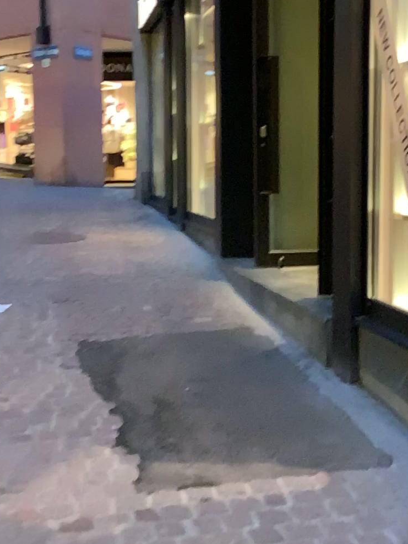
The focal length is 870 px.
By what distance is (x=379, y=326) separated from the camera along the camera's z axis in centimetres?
378

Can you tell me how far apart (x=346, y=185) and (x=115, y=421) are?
1469mm

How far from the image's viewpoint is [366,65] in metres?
3.86

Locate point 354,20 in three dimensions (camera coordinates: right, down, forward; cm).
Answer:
(67, -112, 382)

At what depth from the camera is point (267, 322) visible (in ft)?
15.4

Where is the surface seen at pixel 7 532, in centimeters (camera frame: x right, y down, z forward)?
(-59, 78, 269)

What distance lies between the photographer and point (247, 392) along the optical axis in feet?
12.6

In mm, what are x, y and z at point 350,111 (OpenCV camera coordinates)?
(665, -727, 3906)

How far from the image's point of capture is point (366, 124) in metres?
3.92

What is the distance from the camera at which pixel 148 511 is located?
2.78 meters

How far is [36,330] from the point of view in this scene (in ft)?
15.4

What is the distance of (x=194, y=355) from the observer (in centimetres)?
428

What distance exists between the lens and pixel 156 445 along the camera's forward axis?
3286 millimetres
